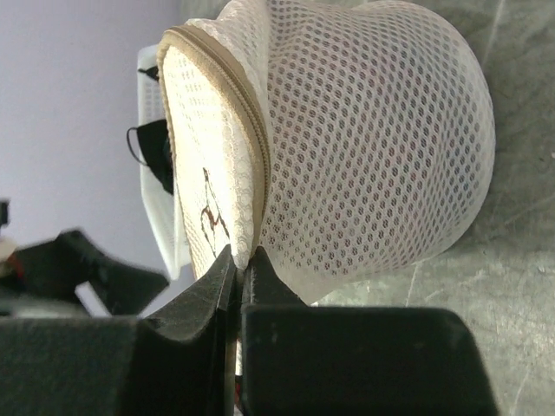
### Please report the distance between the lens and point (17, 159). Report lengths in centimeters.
about 68.8 cm

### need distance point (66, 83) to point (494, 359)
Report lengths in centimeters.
about 81.2 cm

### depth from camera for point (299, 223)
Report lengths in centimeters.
about 14.4 cm

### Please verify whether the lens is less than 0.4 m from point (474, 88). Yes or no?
yes

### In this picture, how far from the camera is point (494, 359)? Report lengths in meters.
about 0.194 m

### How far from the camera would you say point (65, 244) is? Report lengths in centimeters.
about 31.7 cm

